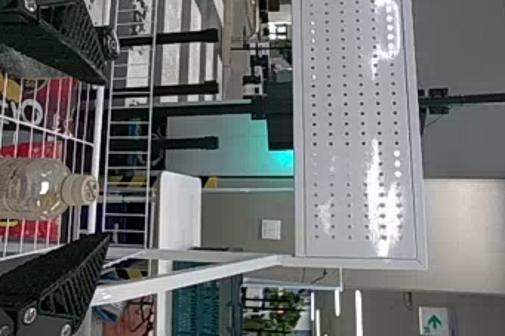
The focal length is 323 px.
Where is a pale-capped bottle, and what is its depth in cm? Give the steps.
Position in the image: (18, 188)
Opposite edges: (31, 159), (31, 219)
Apparent size = 219 - 159 = 60 px
Actual size ≈ 5.8 cm
Distance from the camera = focal length · actual size / apparent size = 323 · 5.8 / 60 = 31.2 cm
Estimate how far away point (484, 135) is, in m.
2.28
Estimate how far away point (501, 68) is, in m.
2.22
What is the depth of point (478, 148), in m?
2.31
